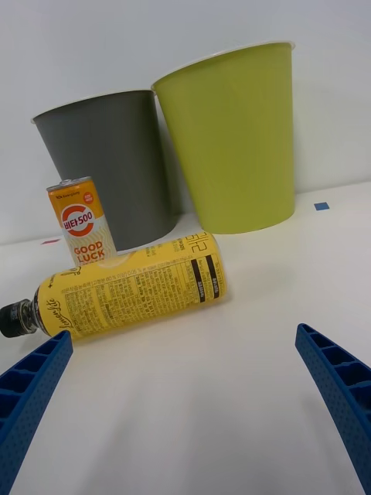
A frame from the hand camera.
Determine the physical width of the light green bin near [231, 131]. 16.4cm or so.
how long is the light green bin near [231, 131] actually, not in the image around 23.3cm
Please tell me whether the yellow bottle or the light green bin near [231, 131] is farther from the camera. Looks like the light green bin.
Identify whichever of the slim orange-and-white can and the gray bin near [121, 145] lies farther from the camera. I'd go with the gray bin.
